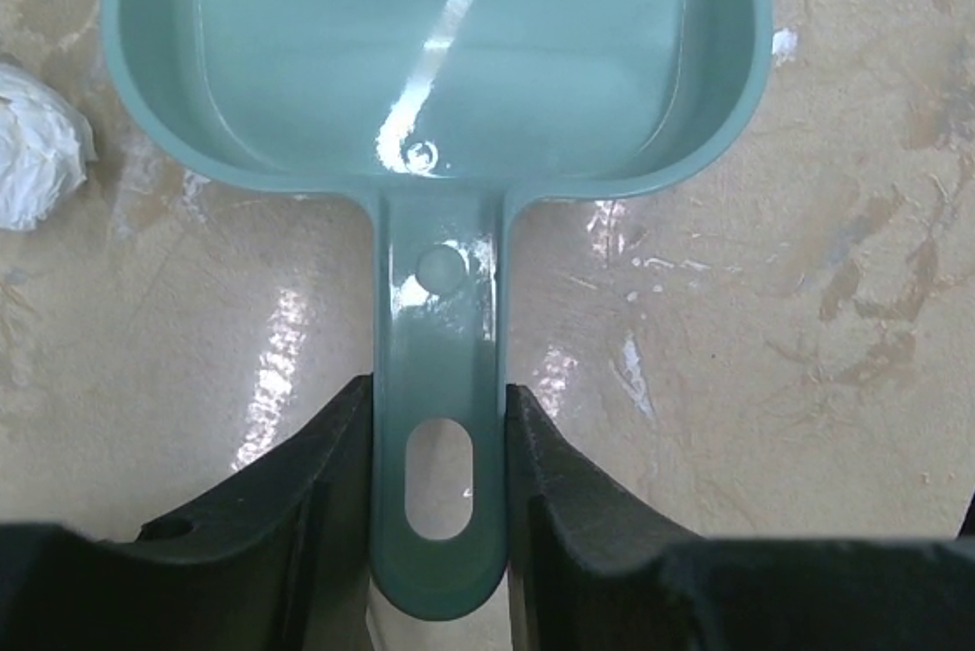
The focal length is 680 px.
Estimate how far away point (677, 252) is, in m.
0.20
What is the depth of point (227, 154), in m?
0.15
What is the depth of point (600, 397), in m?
0.20
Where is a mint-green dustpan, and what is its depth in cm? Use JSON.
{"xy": [447, 42], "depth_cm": 16.3}
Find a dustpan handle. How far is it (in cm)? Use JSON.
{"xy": [440, 238], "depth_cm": 13.1}
